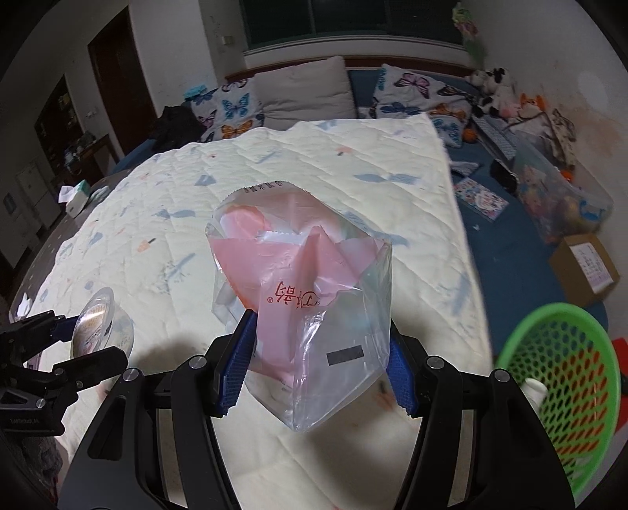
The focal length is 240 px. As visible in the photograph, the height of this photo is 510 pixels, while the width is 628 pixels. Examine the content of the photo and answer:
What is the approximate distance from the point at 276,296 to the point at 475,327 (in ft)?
0.535

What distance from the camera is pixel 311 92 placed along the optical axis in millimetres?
1211

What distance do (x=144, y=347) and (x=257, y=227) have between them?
19.0 centimetres

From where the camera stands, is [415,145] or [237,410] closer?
[237,410]

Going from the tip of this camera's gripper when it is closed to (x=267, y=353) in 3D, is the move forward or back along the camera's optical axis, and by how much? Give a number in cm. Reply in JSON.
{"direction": "back", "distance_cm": 3.4}

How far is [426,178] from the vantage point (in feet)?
0.957

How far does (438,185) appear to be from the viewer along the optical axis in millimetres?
280

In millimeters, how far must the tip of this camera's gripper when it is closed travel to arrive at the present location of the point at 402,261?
119

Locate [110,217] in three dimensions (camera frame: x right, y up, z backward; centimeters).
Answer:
(-45.4, 7.9, -38.4)

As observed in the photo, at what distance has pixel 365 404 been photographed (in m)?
0.138

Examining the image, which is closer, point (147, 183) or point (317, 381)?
point (317, 381)

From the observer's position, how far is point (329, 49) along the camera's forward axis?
5.100 feet

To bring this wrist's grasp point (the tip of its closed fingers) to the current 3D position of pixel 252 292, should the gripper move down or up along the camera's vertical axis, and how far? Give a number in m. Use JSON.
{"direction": "up", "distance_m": 0.019}

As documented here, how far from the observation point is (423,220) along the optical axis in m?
0.244

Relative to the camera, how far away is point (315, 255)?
0.307 feet

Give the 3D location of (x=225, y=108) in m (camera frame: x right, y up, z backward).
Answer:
(-0.615, 0.986, -1.349)

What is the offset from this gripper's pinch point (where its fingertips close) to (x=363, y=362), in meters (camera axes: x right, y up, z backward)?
(0.017, -0.006, 0.043)

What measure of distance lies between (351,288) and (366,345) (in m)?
0.023

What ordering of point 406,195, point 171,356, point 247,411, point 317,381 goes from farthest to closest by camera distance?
point 406,195
point 171,356
point 247,411
point 317,381

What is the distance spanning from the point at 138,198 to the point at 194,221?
0.244 m

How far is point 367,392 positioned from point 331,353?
0.086 m

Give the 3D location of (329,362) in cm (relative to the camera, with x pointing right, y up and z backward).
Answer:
(0.5, -4.2, -8.6)

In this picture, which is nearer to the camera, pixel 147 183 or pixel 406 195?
pixel 406 195

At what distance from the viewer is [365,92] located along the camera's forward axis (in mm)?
1226

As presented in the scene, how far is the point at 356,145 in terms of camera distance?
38.1 cm

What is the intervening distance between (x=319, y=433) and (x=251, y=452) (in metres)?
0.051

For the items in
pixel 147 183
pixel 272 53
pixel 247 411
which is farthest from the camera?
pixel 272 53
